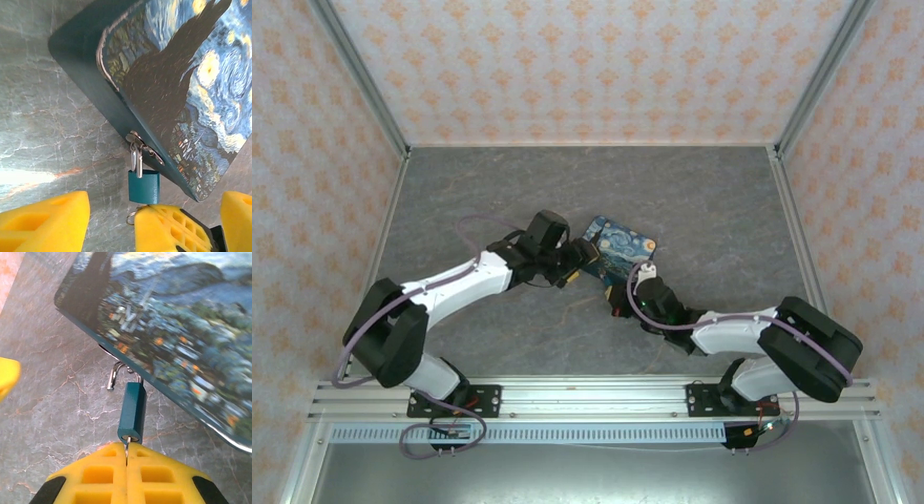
Q: Estimate how far the little padlock at pixel (143, 187) sits to the left or right of the gripper tips. In mm, please. A rough figure will do. Tell me briefly.
A: 8 millimetres left, more or less.
Q: Would moving the gripper 80 millimetres in its pointing direction leave it still before the little padlock at pixel (143, 187)? Write 1 for yes and 0 for no.
A: 0
Q: Along the hand's up/down axis, how far is the box lid at pixel (198, 89) from the gripper's pointing line (mm)? A rough figure will do. Answer in a sentence.
A: It's 31 millimetres up.
Q: I need the approach-axis distance from the fingertips to the box lid at pixel (198, 89). In mm, please. A rough figure will do. Tell me briefly.
A: Estimated 64 millimetres.
Q: For alignment with the box lid at pixel (198, 89), would you move the gripper left or right? Tell me briefly.
A: Hmm, right.
